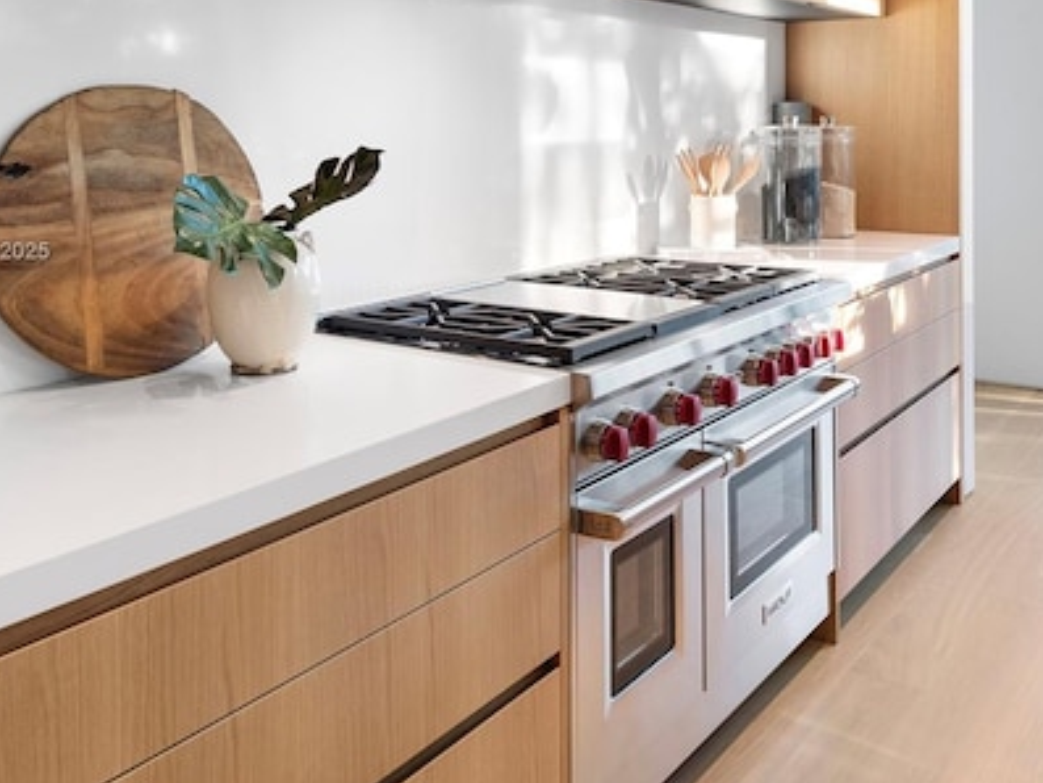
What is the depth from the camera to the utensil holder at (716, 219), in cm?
302.1
